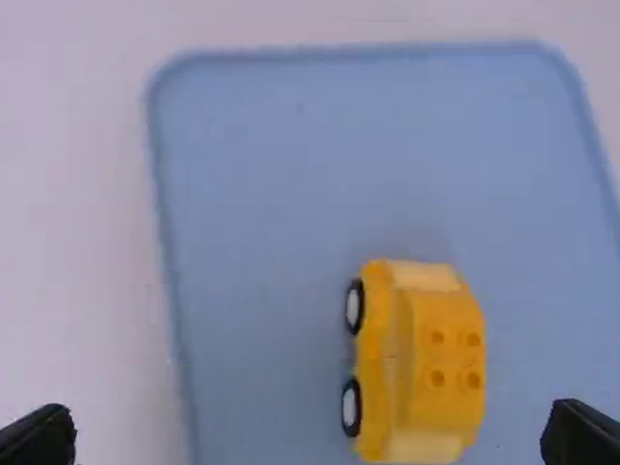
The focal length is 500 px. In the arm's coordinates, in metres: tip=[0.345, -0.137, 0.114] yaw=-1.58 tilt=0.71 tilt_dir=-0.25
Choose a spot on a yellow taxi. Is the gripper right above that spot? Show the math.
Yellow taxi: pixel (440, 363)
Going straight down, the gripper lands at: (251, 392)
Offset right in the picture ≈ 0.072 m
Offset up in the picture ≈ 0.013 m
Picture right, in the arm's axes = (cos(yaw), sin(yaw)) = (cos(-1.58), sin(-1.58)) = (-0.009, -1.000)
Picture up, in the arm's axes = (-sin(yaw), cos(yaw)) = (1.000, -0.009)
Move = offset right * picture right + offset up * picture up = 0.072 * (-0.009, -1.000) + 0.013 * (1.000, -0.009) = (0.012, -0.072) m
Goal = tip + move = (0.345, -0.137) + (0.012, -0.072) = (0.357, -0.209) m
Length of the move = sqrt(0.012^2 + (-0.072)^2) = 0.073 m
Lined up (within 0.02 m)? 0.073 >= 0.02, so no
